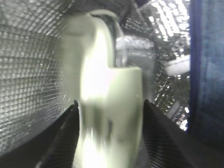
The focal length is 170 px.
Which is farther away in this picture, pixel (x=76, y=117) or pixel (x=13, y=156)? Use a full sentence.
Of the two, pixel (x=76, y=117) and pixel (x=13, y=156), the farther is pixel (x=76, y=117).
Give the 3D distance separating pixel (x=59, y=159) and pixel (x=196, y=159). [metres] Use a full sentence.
As the crow flies, pixel (x=59, y=159) to pixel (x=196, y=159) is 0.055 meters.
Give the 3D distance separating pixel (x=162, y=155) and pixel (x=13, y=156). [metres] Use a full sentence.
Pixel (x=13, y=156) lies at a distance from pixel (x=162, y=155) of about 0.063 meters.
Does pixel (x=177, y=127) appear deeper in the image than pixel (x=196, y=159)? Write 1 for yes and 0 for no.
1
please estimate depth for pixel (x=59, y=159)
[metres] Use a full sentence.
In this image, the depth of pixel (x=59, y=159) is roughly 0.076 meters.
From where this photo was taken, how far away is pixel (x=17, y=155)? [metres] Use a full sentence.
The distance from the camera to pixel (x=17, y=155) is 0.063 meters.
